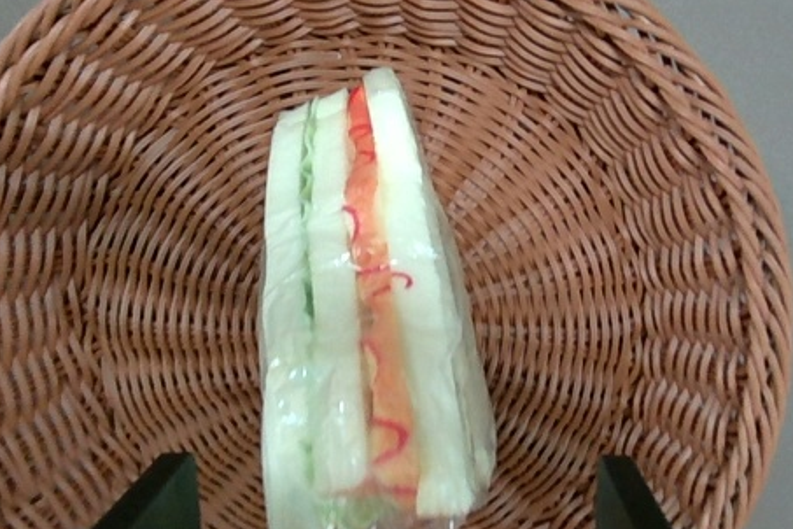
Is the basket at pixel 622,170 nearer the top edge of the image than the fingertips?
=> Yes.
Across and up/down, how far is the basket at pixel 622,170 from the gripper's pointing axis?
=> Shift 76 mm right and 66 mm up.
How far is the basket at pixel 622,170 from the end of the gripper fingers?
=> The basket at pixel 622,170 is 143 mm away.
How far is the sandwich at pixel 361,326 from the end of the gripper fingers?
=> The sandwich at pixel 361,326 is 36 mm away.
